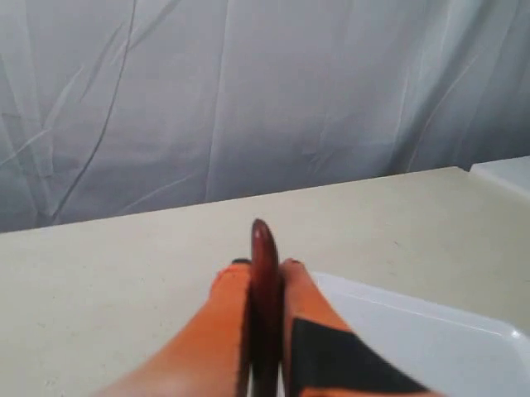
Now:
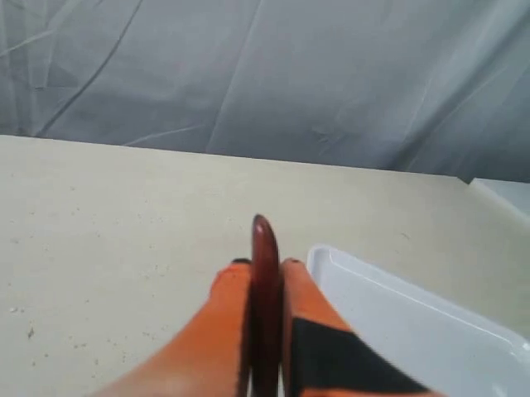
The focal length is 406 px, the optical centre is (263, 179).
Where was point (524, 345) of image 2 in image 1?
[513, 333]
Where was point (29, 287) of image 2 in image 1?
[56, 364]
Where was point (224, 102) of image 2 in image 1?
[212, 148]
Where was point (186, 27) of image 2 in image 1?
[163, 95]
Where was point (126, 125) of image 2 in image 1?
[129, 188]
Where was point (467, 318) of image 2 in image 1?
[454, 316]
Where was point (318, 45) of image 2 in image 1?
[288, 79]
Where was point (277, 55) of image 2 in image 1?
[252, 96]
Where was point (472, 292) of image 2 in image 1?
[465, 287]
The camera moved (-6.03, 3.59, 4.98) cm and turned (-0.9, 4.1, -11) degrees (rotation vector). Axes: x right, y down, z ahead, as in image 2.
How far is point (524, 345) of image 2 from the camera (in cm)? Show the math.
In image 1: (513, 333)
Lens distortion: small
Corrected for the turn = (513, 333) rotated by (0.9, -4.1, 11) degrees = (442, 360)
Disparity in x = 442 - 524 = -82 px
Pixels from centre = 442 - 263 = 179 px
Depth = (focal length * move right - pixels from centre * move ahead) / disparity = (406 * (-6.03) - 179 * 4.98) / (-82) = (-2448.18 - 891.42) / (-82) = -3339.6 / (-82) = 40.7 cm
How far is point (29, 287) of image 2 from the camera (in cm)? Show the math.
In image 1: (56, 364)
Lens distortion: small
Corrected for the turn = (56, 364) rotated by (0.9, -4.1, 11) degrees = (-13, 317)
Disparity in x = -13 - 29 = -42 px
Pixels from centre = -13 - 263 = -276 px
Depth = (focal length * move right - pixels from centre * move ahead) / disparity = (406 * (-6.03) - (-276) * 4.98) / (-42) = (-2448.18 - (-1374.48)) / (-42) = -1073.7 / (-42) = 25.6 cm
